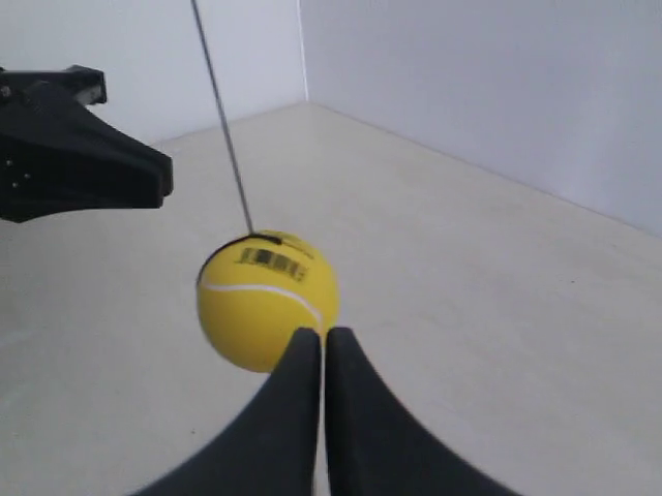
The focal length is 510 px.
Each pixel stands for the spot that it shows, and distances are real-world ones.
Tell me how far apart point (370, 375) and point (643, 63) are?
21.82 inches

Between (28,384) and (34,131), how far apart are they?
1.002ft

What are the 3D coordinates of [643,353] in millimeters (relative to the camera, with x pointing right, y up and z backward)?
(259, -105, -425)

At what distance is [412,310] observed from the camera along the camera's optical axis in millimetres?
484

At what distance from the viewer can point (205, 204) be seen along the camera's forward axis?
692 mm

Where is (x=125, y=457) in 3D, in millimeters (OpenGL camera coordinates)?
(-144, -162, -362)

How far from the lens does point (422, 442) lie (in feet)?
0.236

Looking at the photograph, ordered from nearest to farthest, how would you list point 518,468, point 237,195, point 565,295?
point 518,468, point 565,295, point 237,195

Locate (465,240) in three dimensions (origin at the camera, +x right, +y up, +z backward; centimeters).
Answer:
(15.7, -1.5, -58.8)

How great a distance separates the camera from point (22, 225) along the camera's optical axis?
669mm

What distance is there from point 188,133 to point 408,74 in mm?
389

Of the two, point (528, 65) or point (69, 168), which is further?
point (528, 65)

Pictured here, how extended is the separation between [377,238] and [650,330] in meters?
0.280

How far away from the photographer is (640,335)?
17.43 inches

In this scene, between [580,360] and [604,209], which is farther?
[604,209]

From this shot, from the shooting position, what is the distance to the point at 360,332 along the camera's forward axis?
460 mm

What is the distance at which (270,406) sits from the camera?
0.081 meters

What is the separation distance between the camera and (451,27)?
68.2 cm

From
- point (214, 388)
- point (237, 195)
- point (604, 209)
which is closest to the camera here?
point (214, 388)

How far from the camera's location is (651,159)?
1.782ft

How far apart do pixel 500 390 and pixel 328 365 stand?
34.2cm

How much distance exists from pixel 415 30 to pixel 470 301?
427 millimetres

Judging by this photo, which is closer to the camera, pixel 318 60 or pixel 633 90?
pixel 633 90
